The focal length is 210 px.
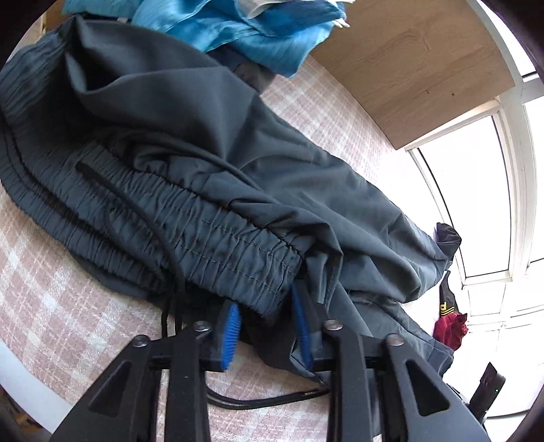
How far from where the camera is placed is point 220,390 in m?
0.126

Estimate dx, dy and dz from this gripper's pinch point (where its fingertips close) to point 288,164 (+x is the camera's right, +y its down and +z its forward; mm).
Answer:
(18, -90, 39)

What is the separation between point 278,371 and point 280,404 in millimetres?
38

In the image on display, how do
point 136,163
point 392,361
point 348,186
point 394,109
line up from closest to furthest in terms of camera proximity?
point 392,361 → point 136,163 → point 348,186 → point 394,109

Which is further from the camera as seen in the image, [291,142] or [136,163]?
[291,142]

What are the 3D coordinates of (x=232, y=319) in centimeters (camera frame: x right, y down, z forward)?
(-1.7, 4.1, 9.0)

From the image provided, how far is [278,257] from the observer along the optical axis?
0.112 metres

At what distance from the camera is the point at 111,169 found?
89 millimetres

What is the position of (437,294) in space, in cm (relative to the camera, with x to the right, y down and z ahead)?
(45.5, 17.5, 40.7)

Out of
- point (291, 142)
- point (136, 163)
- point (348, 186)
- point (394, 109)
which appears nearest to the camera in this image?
point (136, 163)

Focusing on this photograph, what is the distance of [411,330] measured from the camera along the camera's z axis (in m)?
0.262

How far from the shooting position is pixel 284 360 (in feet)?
0.407

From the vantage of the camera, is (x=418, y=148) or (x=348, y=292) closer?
(x=348, y=292)

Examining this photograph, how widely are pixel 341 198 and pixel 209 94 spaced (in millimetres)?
168

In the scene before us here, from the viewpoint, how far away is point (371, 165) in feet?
1.073

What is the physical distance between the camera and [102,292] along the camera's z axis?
10.5cm

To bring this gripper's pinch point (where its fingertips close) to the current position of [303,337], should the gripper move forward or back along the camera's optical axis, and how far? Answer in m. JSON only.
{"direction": "back", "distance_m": 0.055}

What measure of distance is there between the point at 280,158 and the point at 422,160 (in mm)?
617

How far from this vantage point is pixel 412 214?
1.284ft

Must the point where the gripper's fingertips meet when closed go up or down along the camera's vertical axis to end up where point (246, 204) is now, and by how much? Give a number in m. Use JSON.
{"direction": "up", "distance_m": 0.048}

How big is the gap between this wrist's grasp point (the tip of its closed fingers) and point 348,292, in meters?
0.093

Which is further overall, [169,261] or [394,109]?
[394,109]

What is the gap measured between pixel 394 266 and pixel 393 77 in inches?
14.95

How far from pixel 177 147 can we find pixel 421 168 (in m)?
0.690

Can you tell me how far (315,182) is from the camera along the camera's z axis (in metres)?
0.185

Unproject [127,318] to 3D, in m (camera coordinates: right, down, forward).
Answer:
(-0.097, 0.061, 0.111)

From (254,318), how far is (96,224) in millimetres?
106
